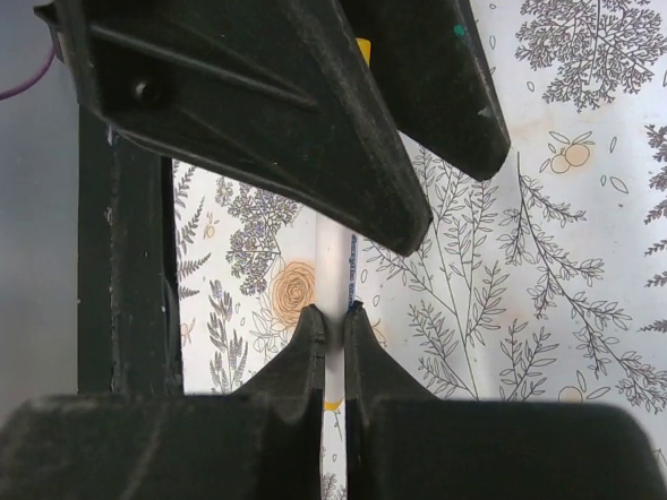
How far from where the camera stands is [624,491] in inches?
1.17

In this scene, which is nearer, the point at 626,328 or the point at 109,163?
the point at 626,328

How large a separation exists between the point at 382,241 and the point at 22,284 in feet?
1.663

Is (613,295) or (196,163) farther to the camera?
(613,295)

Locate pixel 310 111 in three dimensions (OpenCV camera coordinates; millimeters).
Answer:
(-4, -27, 88)

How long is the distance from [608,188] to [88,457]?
0.680 ft

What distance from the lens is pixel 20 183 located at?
505 mm

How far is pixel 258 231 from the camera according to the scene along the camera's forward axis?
29.2 centimetres

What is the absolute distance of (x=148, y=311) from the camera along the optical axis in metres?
0.345

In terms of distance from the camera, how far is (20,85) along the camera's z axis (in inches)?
20.16

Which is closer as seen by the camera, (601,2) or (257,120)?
(257,120)

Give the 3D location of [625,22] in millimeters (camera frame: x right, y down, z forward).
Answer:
(126, -99, 190)

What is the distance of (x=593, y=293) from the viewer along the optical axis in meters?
0.182

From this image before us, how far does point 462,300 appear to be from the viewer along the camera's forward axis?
0.212 meters

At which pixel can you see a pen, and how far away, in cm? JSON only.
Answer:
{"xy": [335, 268], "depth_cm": 12.9}

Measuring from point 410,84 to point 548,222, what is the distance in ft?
0.360

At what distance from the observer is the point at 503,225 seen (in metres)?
0.207

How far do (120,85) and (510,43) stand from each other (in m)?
0.188
